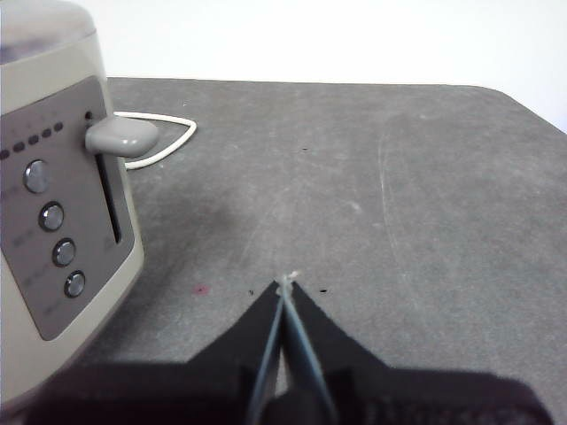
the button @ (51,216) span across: 11 mm.
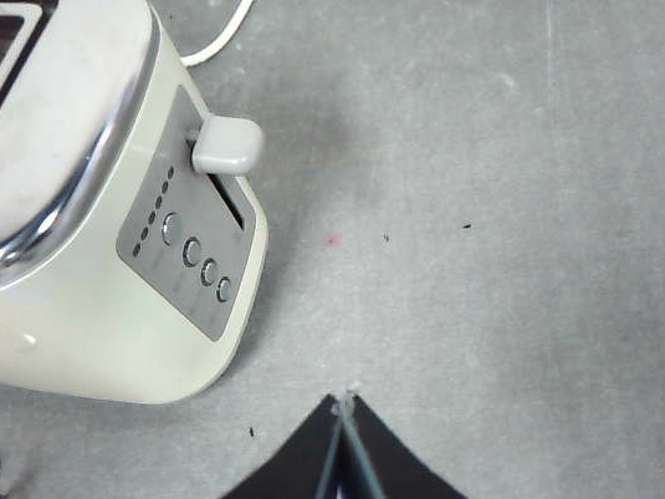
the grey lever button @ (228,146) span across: 29 mm.
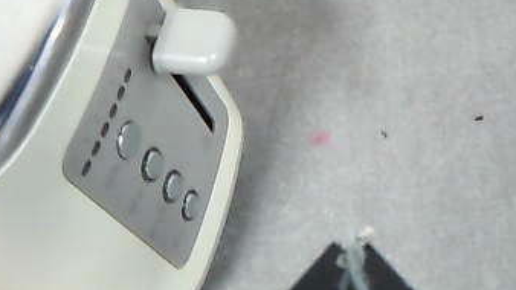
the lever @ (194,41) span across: 29 mm.
